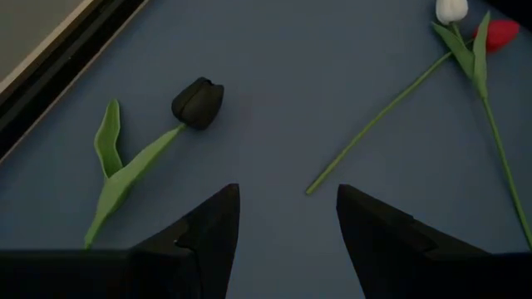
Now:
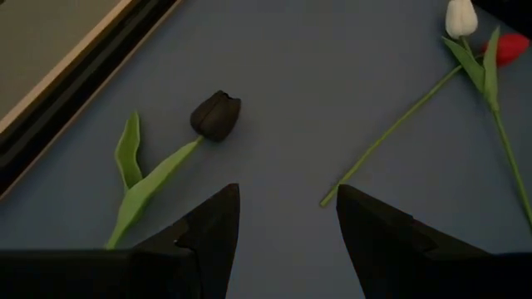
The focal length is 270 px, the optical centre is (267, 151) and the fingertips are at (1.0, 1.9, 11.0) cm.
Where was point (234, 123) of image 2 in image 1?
[218, 110]
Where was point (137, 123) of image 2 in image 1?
[117, 111]
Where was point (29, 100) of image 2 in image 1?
[4, 87]
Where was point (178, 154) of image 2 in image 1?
[158, 143]
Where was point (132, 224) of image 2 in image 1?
[112, 212]
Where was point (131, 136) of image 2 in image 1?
[111, 124]
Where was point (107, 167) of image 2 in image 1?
[87, 156]
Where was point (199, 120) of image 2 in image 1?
[179, 108]
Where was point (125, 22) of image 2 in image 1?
[100, 9]
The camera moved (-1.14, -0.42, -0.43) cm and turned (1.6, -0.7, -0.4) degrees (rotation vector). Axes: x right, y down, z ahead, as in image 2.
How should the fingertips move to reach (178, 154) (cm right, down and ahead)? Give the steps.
Same point in image 1: (158, 143)
Lens distortion: small
Without the rotation = (158, 143) rotated by (-1.6, 0.7, 0.4) degrees = (162, 150)
Parallax in x = 162 - 178 = -16 px
Pixels from centre = 162 - 267 = -105 px
Depth = (focal length * move right - pixels from centre * move ahead) / parallax = (270 * (-1.14) - (-105) * (-0.43)) / (-16) = (-307.8 - 45.15) / (-16) = -352.95 / (-16) = 22.1 cm
Right of the camera = (x - centre x) * depth / focal length = (178 - 267) * 22.1 / 270 = -7.3 cm
Down from the camera = (y - centre y) * depth / focal length = (154 - 151) * 22.1 / 270 = 0.2 cm
From the fingertips = (right, down, depth) - fingertips = (-7.3, 0.2, 22.1) - (1.0, 1.9, 11.0) = (-8.3, -1.7, 11.1) cm
If I closed now, would that point be between the fingertips? no
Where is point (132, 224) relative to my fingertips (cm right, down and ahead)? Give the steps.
Same point in image 1: (112, 212)
Lens distortion: small
Without the rotation = (112, 212) rotated by (-1.6, 0.7, 0.4) degrees = (115, 218)
Parallax in x = 115 - 132 = -17 px
Pixels from centre = 115 - 267 = -152 px
Depth = (focal length * move right - pixels from centre * move ahead) / parallax = (270 * (-1.14) - (-152) * (-0.43)) / (-17) = (-307.8 - 65.36) / (-17) = -373.16 / (-17) = 22.0 cm
Right of the camera: about -11.2 cm
Down from the camera: about 5.9 cm
From the fingertips = (right, down, depth) - fingertips = (-11.2, 5.9, 22.0) - (1.0, 1.9, 11.0) = (-12.2, 4.0, 11.0) cm
If I closed now, would that point be between the fingertips? no
